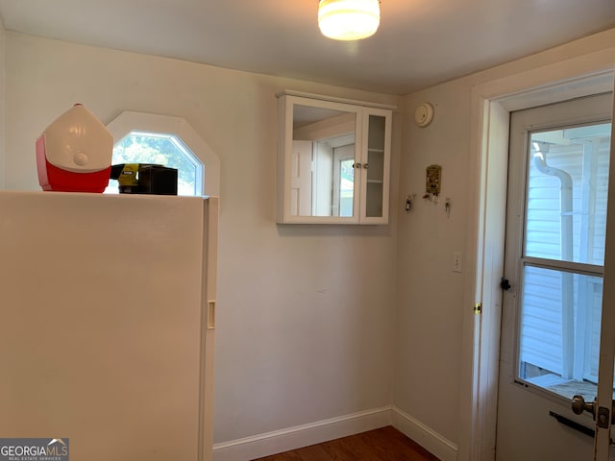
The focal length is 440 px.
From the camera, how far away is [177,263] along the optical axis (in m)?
1.26

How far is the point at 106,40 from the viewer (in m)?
2.02

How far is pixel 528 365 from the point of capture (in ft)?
7.37

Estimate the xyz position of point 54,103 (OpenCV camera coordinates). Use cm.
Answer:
(-117, -59, 204)

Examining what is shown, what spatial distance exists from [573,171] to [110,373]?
2.06 m

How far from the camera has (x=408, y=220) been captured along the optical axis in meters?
2.86

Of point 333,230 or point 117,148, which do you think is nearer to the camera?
point 117,148

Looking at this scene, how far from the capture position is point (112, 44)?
207 cm

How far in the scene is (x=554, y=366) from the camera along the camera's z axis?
2.12 meters

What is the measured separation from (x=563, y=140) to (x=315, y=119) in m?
1.26

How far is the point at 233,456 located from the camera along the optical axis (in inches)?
97.7

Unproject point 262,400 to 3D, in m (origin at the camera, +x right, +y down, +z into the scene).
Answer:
(-0.26, 1.00, 2.58)

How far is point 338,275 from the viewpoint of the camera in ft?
9.12

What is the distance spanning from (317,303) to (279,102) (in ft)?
4.03

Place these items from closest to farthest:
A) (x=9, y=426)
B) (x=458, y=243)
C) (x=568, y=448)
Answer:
1. (x=9, y=426)
2. (x=568, y=448)
3. (x=458, y=243)

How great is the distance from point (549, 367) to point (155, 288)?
1918 millimetres

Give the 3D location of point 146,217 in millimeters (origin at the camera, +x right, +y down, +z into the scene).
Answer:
(-445, -36, 1214)

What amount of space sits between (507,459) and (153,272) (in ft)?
7.15

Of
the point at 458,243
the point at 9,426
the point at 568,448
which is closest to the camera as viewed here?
the point at 9,426

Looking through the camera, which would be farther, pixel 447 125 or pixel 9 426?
pixel 447 125

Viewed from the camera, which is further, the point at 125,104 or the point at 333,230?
the point at 333,230

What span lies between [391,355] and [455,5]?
219 cm

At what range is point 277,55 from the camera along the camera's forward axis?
2.15 metres
